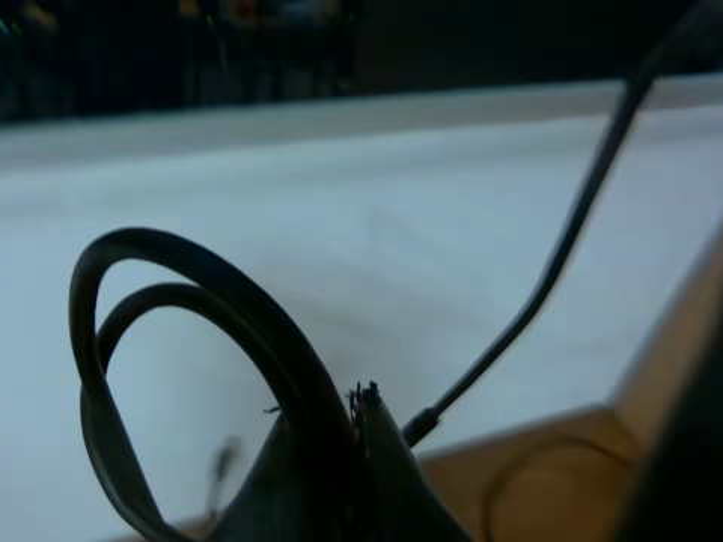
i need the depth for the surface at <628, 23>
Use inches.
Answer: 15 inches
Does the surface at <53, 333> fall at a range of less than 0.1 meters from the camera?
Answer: no
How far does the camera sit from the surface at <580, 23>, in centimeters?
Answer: 36 centimeters
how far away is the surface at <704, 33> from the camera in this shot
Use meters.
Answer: 0.40 meters
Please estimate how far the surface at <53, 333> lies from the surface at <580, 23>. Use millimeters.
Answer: 415 millimeters
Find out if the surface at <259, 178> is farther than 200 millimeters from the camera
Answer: yes
